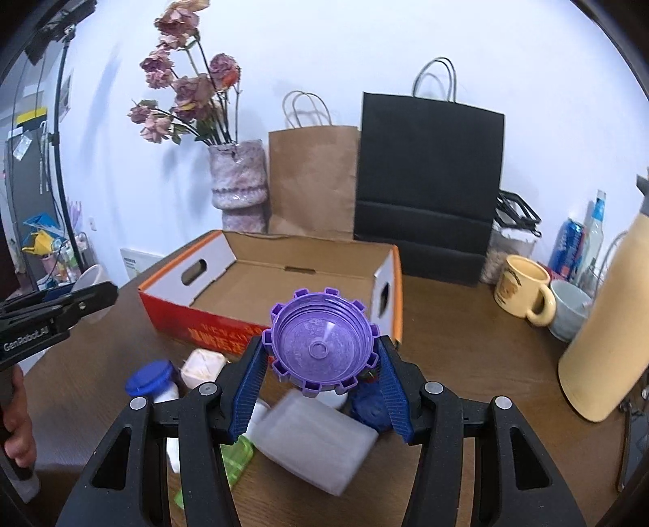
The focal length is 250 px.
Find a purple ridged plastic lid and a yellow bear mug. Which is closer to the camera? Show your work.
Purple ridged plastic lid: pixel (321, 337), depth ~ 11.0 cm
Yellow bear mug: pixel (521, 291), depth ~ 30.5 cm
Comparison: 11.0 < 30.5
Closer to the camera: purple ridged plastic lid
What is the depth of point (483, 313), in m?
0.337
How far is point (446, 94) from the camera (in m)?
0.351
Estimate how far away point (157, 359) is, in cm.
25.6
